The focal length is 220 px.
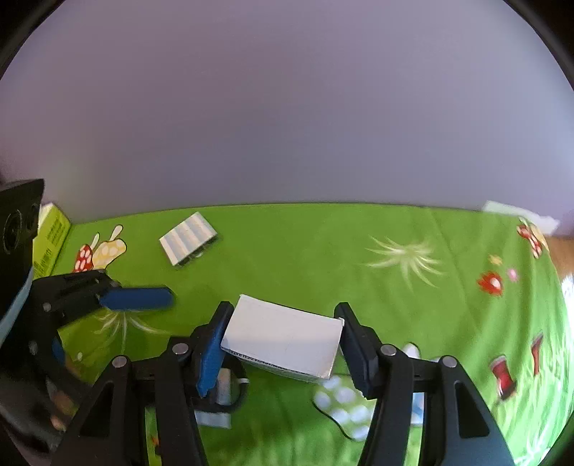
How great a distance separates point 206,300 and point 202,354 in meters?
0.08

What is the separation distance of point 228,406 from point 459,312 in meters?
0.17

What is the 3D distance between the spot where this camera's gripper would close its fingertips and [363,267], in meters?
0.06

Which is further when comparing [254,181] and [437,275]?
[254,181]

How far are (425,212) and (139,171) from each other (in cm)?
28.9

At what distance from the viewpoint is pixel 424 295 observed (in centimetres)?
13.2

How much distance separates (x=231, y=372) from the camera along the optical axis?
11.5 centimetres

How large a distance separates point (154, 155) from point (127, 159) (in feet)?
0.12

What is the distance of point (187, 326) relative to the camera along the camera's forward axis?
13.6 centimetres

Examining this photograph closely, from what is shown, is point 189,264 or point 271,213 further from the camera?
point 271,213

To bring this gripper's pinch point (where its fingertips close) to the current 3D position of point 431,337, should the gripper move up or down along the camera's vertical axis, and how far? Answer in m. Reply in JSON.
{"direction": "down", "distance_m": 0.023}

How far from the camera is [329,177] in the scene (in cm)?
18.8

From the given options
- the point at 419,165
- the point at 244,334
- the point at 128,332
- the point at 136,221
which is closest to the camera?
the point at 244,334

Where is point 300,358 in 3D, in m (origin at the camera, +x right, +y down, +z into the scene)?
(0.007, 0.042, 0.077)

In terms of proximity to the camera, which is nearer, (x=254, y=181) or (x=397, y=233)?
(x=397, y=233)

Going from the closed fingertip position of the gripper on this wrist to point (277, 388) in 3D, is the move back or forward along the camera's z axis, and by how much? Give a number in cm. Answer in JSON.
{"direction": "back", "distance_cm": 2.0}

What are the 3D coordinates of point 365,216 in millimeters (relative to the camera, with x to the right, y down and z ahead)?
(70, -26, 177)

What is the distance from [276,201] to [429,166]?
15.4cm

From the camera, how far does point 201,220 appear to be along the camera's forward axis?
181 mm

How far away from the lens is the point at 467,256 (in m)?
0.14

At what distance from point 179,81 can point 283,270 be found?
16.6cm

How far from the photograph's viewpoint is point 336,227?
6.85 inches

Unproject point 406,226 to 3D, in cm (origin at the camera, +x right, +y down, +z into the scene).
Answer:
(10.6, -1.8, 16.8)

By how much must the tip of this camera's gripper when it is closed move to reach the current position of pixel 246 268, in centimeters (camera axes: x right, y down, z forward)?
(-2.7, -2.1, 3.0)

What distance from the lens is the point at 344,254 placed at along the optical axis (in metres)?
0.16

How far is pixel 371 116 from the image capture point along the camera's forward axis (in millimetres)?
135

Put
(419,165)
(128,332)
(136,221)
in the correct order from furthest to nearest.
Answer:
(136,221)
(419,165)
(128,332)
